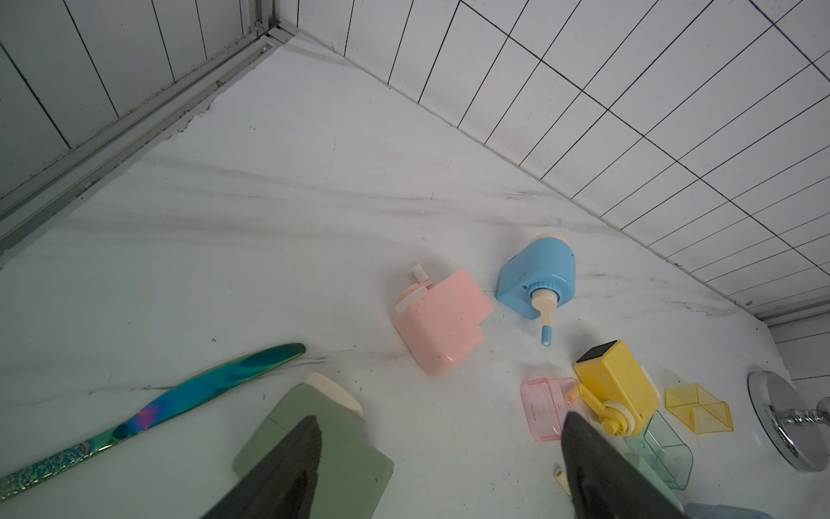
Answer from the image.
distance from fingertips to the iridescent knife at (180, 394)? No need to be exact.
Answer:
Close to 8 inches.
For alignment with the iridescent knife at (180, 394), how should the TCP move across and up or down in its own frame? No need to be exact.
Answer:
It's 7 inches to the left and 3 inches down.
